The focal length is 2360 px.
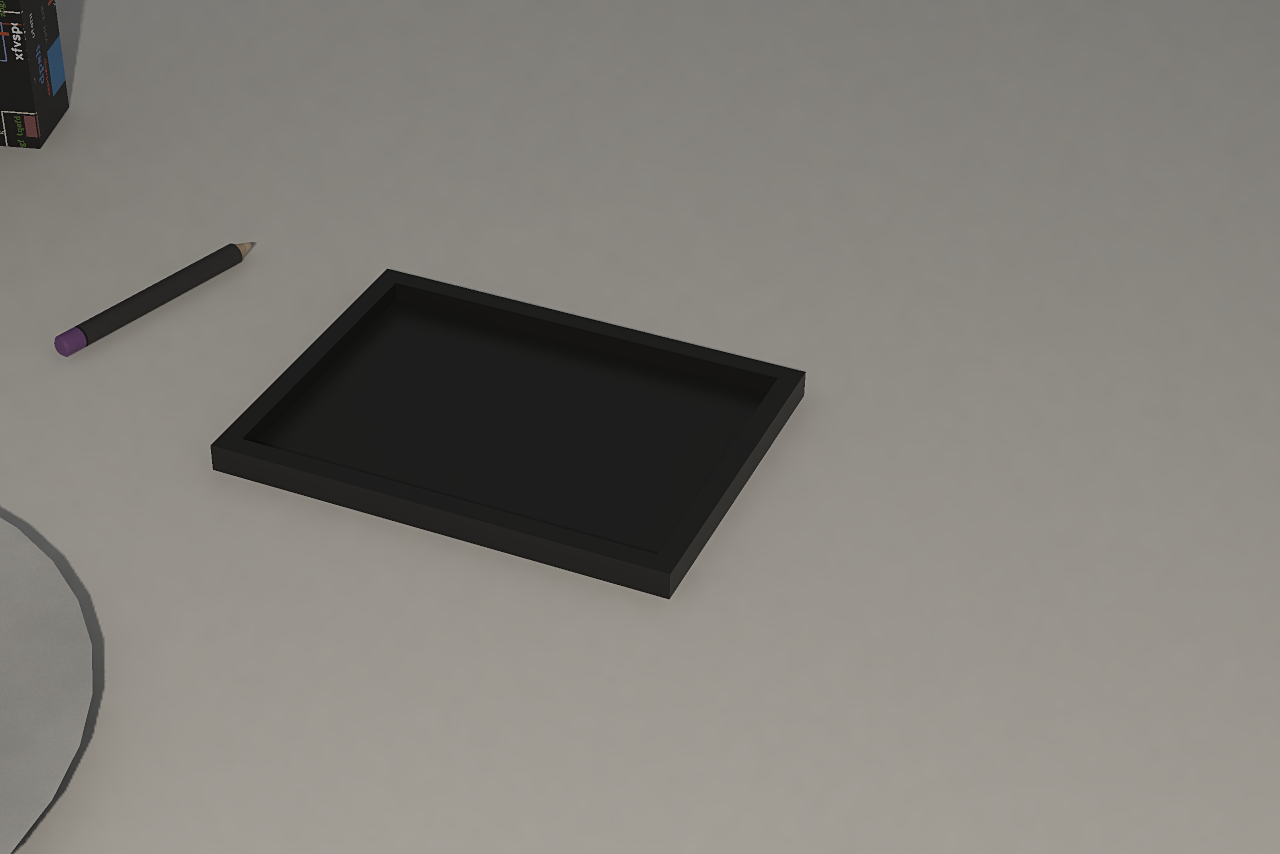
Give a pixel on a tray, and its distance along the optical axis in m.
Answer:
(517, 429), 0.813 m

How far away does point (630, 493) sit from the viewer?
2.573 ft

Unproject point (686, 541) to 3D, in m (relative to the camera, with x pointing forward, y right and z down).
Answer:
(0.752, 0.015, 0.036)

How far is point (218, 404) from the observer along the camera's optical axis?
0.83m

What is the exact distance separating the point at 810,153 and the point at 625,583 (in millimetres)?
299

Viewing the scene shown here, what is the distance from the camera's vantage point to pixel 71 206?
0.94m

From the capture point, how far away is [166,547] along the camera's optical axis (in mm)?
761

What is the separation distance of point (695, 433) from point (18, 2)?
33.9cm

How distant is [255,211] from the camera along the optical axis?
937 mm

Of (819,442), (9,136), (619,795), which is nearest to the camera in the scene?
(619,795)

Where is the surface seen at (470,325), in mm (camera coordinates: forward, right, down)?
(866, -62, -37)

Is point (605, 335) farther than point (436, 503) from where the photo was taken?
Yes

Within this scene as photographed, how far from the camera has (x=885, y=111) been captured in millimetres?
1018

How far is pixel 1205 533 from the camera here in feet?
2.55

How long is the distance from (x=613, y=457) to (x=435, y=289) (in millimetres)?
116

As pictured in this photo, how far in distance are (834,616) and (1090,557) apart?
3.58 inches

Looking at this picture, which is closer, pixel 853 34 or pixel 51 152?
pixel 51 152

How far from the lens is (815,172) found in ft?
3.19
